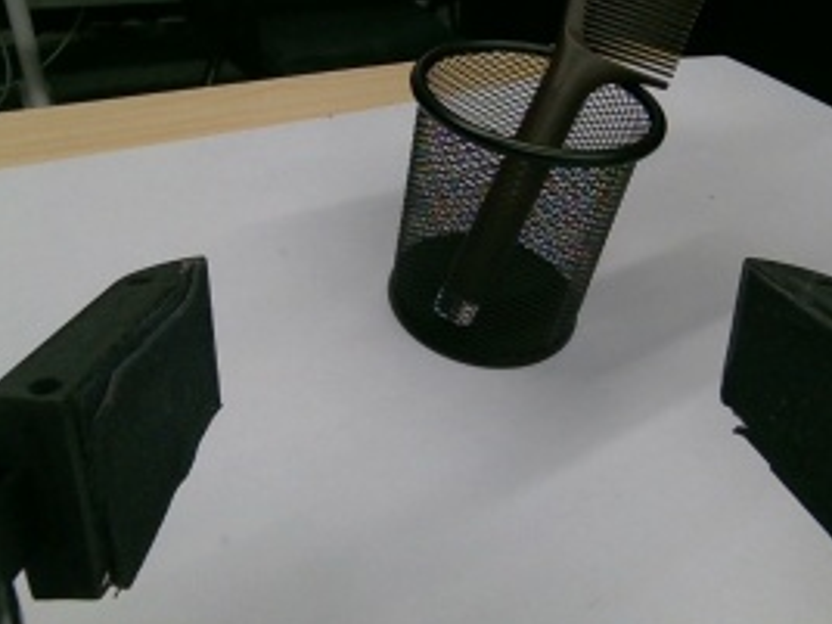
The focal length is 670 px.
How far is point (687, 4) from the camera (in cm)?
24.7
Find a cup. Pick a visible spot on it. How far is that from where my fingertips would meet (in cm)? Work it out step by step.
Where the fingertips would meet: at (489, 333), depth ≈ 11.2 cm
Cup: at (523, 234), depth ≈ 23.0 cm
Ahead = object depth - fingertip depth = 23.0 - 11.2 = 11.8 cm
Right of the fingertips ≈ 2.3 cm
Down from the fingertips ≈ -2.7 cm
Straight-line distance = √(ahead² + right² + down²) = √(11.8² + 2.3² + (-2.7)²) = 12.3 cm
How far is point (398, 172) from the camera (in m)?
0.370
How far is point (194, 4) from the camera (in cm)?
114.4
